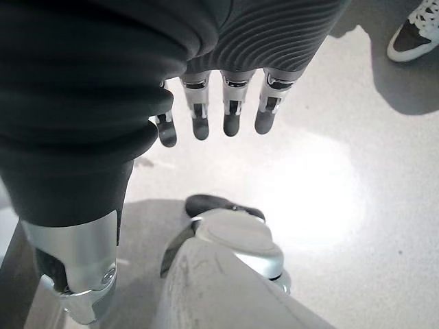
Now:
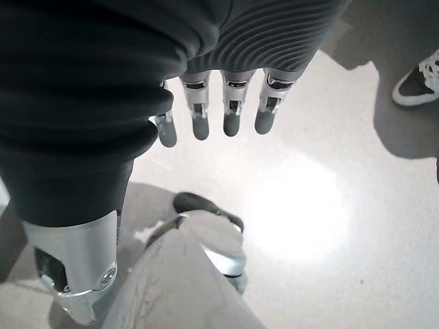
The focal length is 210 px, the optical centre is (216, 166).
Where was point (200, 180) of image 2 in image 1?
[209, 179]
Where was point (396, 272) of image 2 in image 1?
[434, 235]
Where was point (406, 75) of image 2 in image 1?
[397, 30]
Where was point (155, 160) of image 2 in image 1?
[157, 165]
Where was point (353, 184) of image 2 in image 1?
[369, 151]
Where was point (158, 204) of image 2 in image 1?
[169, 213]
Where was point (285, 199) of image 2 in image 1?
[301, 181]
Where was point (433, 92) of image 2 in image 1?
[430, 41]
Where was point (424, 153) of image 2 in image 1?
[433, 105]
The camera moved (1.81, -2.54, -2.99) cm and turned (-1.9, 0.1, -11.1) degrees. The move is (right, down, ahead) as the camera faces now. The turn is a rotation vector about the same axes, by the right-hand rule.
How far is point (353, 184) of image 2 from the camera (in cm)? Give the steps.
In image 1: (369, 151)
Lens distortion: small
With the camera's turn undone = (369, 151) rotated by (1.9, -0.1, 11.1) degrees = (369, 174)
Disparity in x = 369 - 353 = 16 px
Pixels from centre = 369 - 216 = 153 px
Depth = (focal length * move right - pixels from centre * move ahead) / disparity = (210 * 1.81 - 153 * (-2.99)) / 16 = (380.1 - (-457.47)) / 16 = 837.57 / 16 = 52.3 cm
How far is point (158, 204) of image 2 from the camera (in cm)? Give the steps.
In image 1: (169, 213)
Lens distortion: small
With the camera's turn undone = (169, 213) rotated by (1.9, -0.1, 11.1) degrees = (161, 196)
Disparity in y = 196 - 204 = -8 px, too small to triangulate
Estimated depth ≈ 54.0 cm
